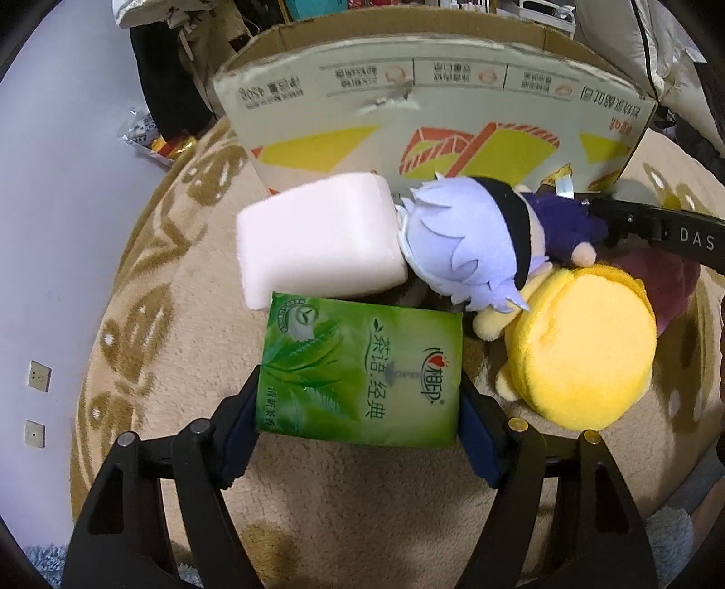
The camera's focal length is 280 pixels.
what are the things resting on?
a beige and brown patterned fuzzy blanket
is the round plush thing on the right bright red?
no, the round plush thing on the right is yellow.
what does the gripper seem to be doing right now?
it seems to be picking up or moving a packet held between its jaws.
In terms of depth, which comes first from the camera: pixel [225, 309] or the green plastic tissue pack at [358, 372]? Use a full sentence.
Depth-wise, of pixel [225, 309] and the green plastic tissue pack at [358, 372], the nearer is the green plastic tissue pack at [358, 372].
